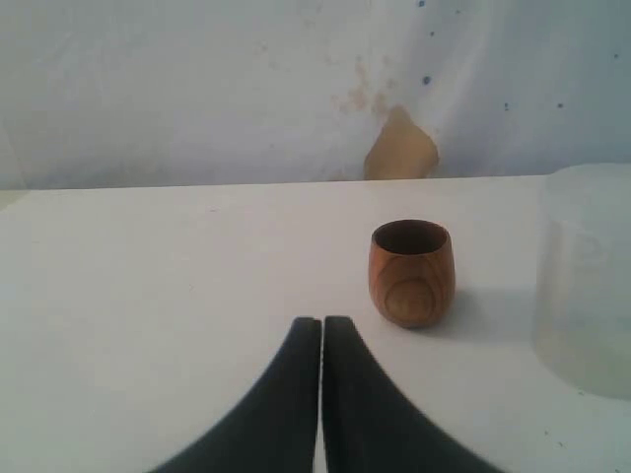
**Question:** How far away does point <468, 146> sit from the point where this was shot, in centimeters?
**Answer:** ~73.7 cm.

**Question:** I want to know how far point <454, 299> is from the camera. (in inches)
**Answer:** ~17.9 in.

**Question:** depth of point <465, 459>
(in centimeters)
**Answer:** ~6.3 cm.

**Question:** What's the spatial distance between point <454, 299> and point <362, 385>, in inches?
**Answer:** ~15.5 in.

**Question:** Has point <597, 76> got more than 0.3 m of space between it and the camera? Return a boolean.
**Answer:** True

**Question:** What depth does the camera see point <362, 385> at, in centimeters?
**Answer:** ~8.3 cm.

